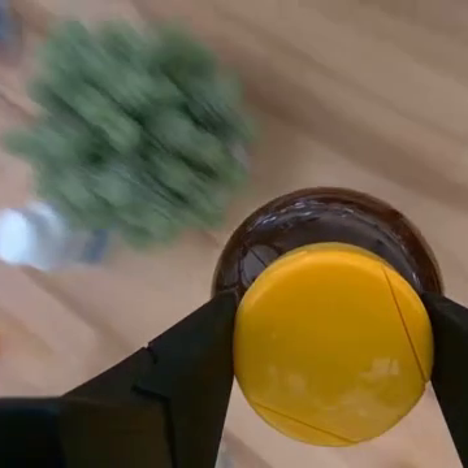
> A vertical partition drawn in the image halfway between the plant and the white bottle at (31, 238) splits the picture in two. Which part holds the plant: right or left?
(A) left
(B) right
(B) right
> Drag the plant horizontally toward the nearest side edge of the frame. Which of its sides is at the front, left or right?
(A) left
(B) right
(A) left
> If you traced a finger across the picture starting from its right side, would it hit the white bottle at (31, 238) after the yellow cap at (332, 342)?
(A) no
(B) yes
(B) yes
> Is the strip of image to the left of the yellow cap at (332, 342) wider than the strip to its right?
(A) yes
(B) no
(A) yes
> Which would take more wrapping paper to cover completely, the yellow cap at (332, 342) or the plant?
(A) the yellow cap
(B) the plant
(B) the plant
> If a second camera were placed far out along the first camera's view direction, facing back at it, which object would it see as closer, the white bottle at (31, 238) or the yellow cap at (332, 342)?
(A) the white bottle
(B) the yellow cap
(A) the white bottle
